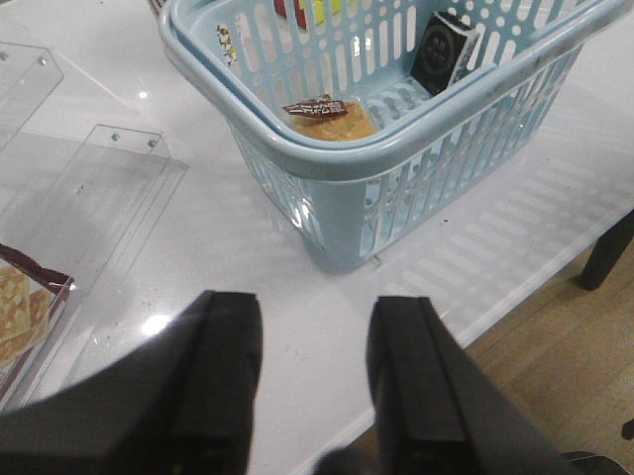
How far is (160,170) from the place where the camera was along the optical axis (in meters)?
0.509

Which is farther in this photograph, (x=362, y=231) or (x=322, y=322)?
(x=322, y=322)

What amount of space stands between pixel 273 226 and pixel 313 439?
189 millimetres

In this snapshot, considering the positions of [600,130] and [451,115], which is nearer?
[451,115]

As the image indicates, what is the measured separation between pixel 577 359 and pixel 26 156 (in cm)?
113.9

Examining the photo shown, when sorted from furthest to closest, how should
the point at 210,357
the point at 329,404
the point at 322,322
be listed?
the point at 322,322 > the point at 329,404 > the point at 210,357

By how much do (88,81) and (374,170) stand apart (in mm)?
481

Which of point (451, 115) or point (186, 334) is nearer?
point (186, 334)

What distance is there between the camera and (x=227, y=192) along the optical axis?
486 mm

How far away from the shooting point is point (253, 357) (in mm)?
93

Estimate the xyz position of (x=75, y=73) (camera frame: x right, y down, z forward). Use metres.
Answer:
(-0.305, -0.179, 0.616)

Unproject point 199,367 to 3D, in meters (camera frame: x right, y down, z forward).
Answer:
(-0.020, 0.026, 0.085)

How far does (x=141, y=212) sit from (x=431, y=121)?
0.318 metres

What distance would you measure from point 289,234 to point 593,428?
938 millimetres

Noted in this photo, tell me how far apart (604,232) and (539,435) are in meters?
0.419

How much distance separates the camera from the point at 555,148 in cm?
48.3

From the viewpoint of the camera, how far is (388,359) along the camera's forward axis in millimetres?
90

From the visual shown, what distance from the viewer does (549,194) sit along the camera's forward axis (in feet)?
1.487

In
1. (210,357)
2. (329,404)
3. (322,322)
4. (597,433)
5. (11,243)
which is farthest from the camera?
(597,433)

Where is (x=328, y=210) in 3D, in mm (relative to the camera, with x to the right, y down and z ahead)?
(7, -4, 335)

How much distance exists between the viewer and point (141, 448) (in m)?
0.066

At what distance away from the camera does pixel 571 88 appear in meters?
0.528

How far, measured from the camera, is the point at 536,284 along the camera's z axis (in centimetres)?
40.5
